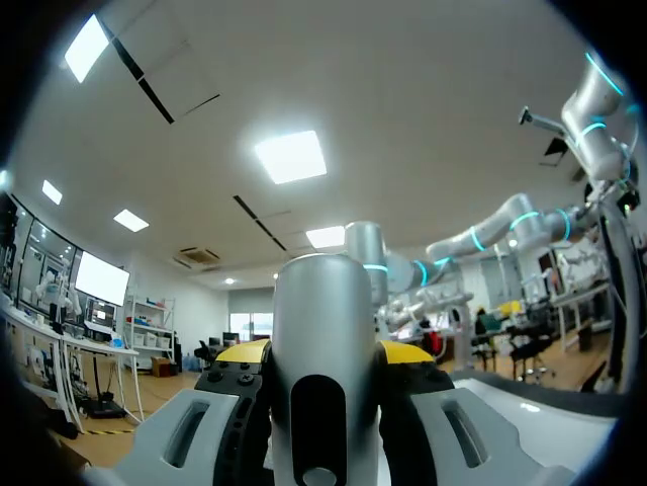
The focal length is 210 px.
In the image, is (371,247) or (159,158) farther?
(159,158)

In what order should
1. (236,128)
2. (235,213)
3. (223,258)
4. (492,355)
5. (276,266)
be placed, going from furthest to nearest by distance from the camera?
(276,266), (223,258), (235,213), (492,355), (236,128)

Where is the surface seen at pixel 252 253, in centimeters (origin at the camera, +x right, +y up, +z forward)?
(-148.1, -5.4, 397.4)

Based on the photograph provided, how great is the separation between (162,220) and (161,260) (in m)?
1.91

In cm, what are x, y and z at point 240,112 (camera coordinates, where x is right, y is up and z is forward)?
(-74.2, 115.5, 141.3)

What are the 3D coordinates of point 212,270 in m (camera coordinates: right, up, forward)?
(-2.719, -0.469, 4.500)

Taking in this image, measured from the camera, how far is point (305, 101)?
56.21 inches

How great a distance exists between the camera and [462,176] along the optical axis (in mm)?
2289

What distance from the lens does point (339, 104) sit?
4.847 ft

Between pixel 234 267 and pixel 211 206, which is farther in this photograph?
pixel 234 267

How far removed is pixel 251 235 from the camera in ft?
10.96

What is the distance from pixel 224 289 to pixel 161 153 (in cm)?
459.0

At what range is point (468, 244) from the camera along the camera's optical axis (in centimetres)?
68.1

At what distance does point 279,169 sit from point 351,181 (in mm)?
855

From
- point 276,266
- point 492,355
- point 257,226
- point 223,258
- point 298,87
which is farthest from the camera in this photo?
point 276,266

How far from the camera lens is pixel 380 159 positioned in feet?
6.87

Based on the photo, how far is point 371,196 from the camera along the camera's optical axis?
2.69 meters

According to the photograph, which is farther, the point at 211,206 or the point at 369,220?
the point at 369,220

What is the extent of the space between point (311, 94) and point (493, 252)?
17.284 feet

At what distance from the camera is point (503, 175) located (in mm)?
2165

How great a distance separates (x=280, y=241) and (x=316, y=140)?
216.3cm

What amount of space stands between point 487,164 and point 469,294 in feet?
5.51

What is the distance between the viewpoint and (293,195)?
8.408 ft
